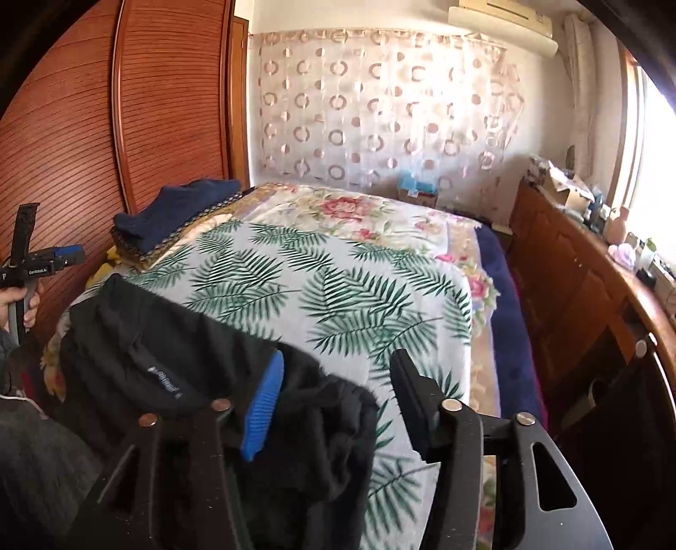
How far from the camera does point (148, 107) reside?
0.645 meters

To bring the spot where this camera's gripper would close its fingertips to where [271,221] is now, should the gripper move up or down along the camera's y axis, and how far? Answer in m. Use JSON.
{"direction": "up", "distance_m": 0.317}

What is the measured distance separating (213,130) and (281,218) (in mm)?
672

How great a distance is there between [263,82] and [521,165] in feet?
7.433

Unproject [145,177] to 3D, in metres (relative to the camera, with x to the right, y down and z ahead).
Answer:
(-0.799, -0.455, 0.796)

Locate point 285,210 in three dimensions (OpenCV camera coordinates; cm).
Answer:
(-24.7, -35.9, 117.8)

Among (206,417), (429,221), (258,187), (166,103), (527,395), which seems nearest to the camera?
(206,417)

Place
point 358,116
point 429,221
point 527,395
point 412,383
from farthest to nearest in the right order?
point 358,116 → point 429,221 → point 527,395 → point 412,383

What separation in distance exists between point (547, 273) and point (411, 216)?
911 mm

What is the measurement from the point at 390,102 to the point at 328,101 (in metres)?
0.493

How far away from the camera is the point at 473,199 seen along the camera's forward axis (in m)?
1.819

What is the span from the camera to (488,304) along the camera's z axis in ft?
2.262

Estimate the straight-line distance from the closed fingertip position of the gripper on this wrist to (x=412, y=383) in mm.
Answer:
49

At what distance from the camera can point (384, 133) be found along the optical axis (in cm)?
176.7

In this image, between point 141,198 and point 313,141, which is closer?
point 141,198

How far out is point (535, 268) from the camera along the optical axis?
4.371 feet

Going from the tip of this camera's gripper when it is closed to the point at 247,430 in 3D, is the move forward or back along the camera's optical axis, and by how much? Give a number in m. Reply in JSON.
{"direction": "back", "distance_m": 0.063}

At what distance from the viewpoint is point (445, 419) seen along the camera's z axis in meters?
0.069

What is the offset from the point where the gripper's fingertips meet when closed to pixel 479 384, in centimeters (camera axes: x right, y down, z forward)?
(29.5, 16.7, 33.7)

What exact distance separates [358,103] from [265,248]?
6.241ft

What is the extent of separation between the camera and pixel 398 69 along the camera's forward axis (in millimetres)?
1414

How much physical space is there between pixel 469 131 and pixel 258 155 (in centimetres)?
183.2

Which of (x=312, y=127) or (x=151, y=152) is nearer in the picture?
(x=151, y=152)

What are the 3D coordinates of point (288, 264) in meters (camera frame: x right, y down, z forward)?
(-0.065, -0.030, 0.333)

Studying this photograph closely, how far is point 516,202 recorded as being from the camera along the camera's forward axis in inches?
66.86

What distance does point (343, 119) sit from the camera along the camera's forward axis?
1776 mm
